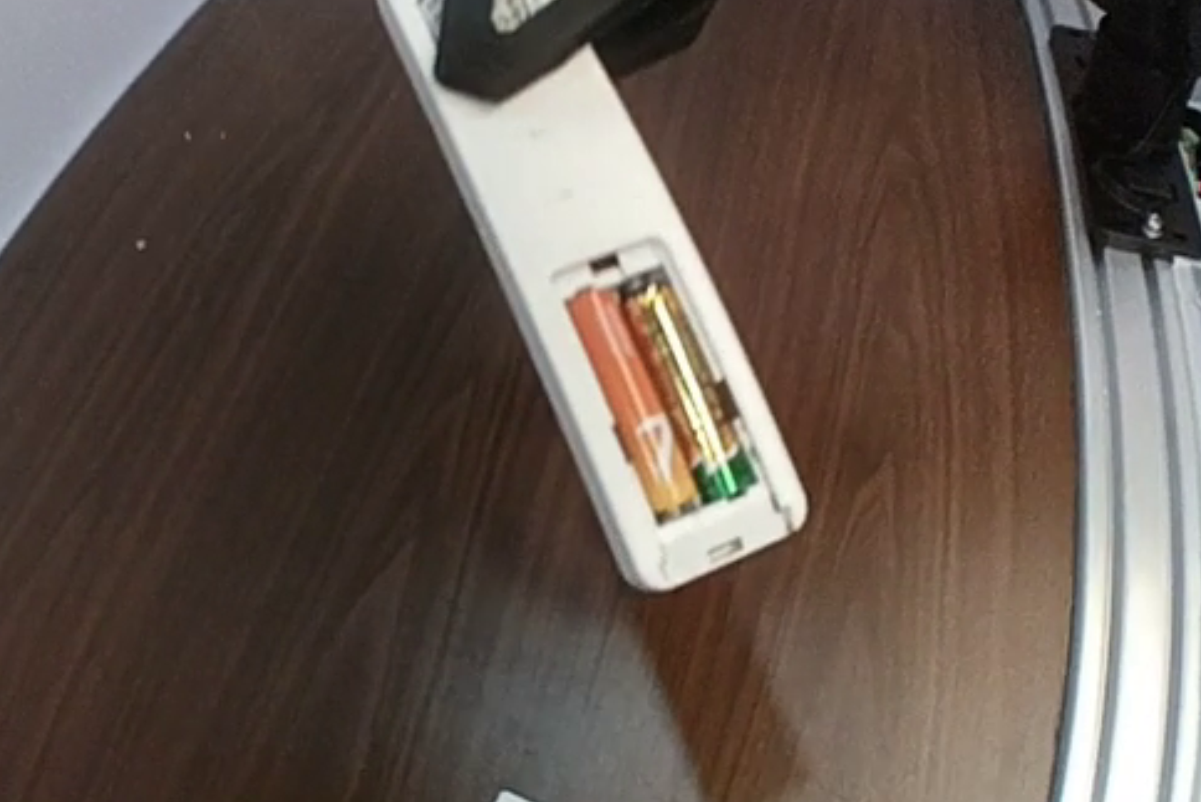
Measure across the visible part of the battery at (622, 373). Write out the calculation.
True size ≈ 4.4 cm
Opposite edges: (588, 288), (678, 512)
Size in pixels = √((678 − 588)² + (512 − 288)²) = 241 px
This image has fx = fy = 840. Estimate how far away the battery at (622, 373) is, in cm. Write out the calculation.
Distance from the camera = focal length × true size ÷ size in pixels = 840 × 4.4 ÷ 241 = 15.3 cm
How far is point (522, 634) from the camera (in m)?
0.32
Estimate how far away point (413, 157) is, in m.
0.48
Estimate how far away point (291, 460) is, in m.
0.39
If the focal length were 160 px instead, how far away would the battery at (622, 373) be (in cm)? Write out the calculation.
Distance from the camera = focal length × true size ÷ size in pixels = 160 × 4.4 ÷ 241 = 2.9 cm
